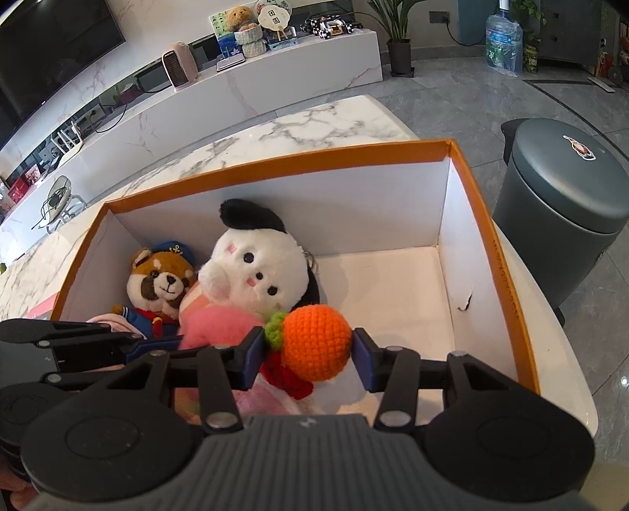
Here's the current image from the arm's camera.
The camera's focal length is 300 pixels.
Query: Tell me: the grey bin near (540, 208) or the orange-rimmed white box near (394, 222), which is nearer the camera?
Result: orange-rimmed white box
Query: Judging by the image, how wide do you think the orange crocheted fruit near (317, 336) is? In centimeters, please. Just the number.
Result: 3.0
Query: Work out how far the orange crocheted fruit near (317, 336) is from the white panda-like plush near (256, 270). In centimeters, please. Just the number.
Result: 8.6
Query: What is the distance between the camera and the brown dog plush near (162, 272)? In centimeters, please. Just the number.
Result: 23.3
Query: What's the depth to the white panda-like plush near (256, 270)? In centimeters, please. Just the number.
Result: 19.4
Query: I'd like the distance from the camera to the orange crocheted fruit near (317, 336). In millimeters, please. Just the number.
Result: 122
